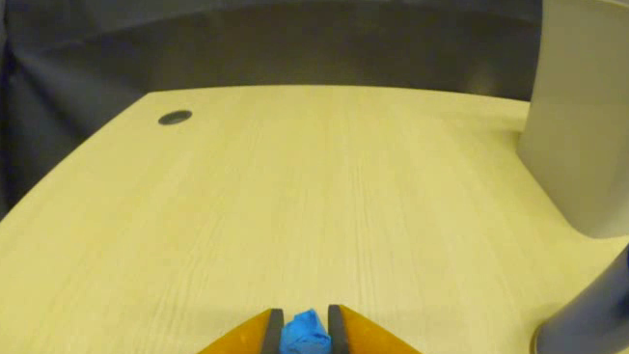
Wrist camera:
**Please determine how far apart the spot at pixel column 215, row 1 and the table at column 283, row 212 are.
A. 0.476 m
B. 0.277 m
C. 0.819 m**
A. 0.476 m

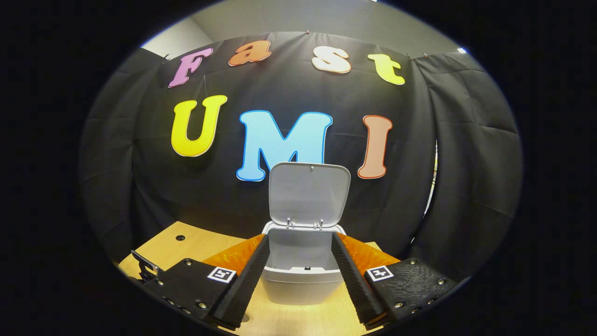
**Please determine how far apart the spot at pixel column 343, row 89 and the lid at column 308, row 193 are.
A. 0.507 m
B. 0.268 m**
A. 0.507 m

